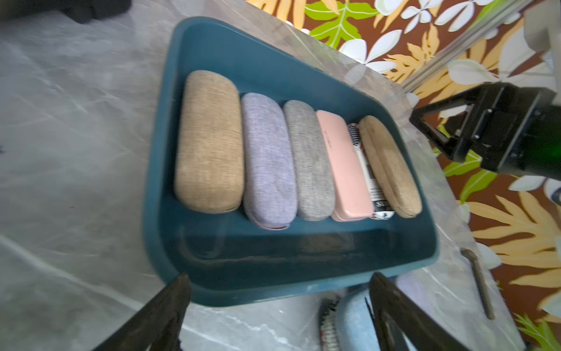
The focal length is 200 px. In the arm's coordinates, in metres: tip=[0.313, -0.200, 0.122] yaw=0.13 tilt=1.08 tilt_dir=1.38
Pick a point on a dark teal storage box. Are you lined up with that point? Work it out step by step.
Dark teal storage box: pixel (170, 121)
Spot straight below the gripper: (247, 286)
Error right in the image ~ -0.069 m
Error up in the image ~ 0.098 m
Image right, in the arm's axes = (cos(yaw), sin(yaw)) = (cos(0.13), sin(0.13)) = (0.992, 0.130)
Image up, in the arm's axes = (-sin(yaw), cos(yaw)) = (-0.130, 0.992)
Move = error right * image right + error up * image up = -0.069 * (0.992, 0.130) + 0.098 * (-0.130, 0.992) = (-0.081, 0.088) m
New position = tip + move = (0.313, -0.200) + (-0.081, 0.088) = (0.232, -0.112) m
Length of the move = sqrt((-0.081)**2 + 0.088**2) = 0.120 m
Lined up (within 0.02 m)? 0.120 >= 0.02, so no
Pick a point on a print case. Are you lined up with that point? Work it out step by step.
Print case: pixel (368, 179)
Spot straight below the gripper: (247, 286)
Error right in the image ~ 0.202 m
Error up in the image ~ 0.140 m
Image right, in the arm's axes = (cos(yaw), sin(yaw)) = (cos(0.13), sin(0.13)) = (0.992, 0.130)
Image up, in the arm's axes = (-sin(yaw), cos(yaw)) = (-0.130, 0.992)
Move = error right * image right + error up * image up = 0.202 * (0.992, 0.130) + 0.140 * (-0.130, 0.992) = (0.182, 0.165) m
New position = tip + move = (0.313, -0.200) + (0.182, 0.165) = (0.495, -0.035) m
Length of the move = sqrt(0.182**2 + 0.165**2) = 0.246 m
Lined up (within 0.02 m)? 0.246 >= 0.02, so no
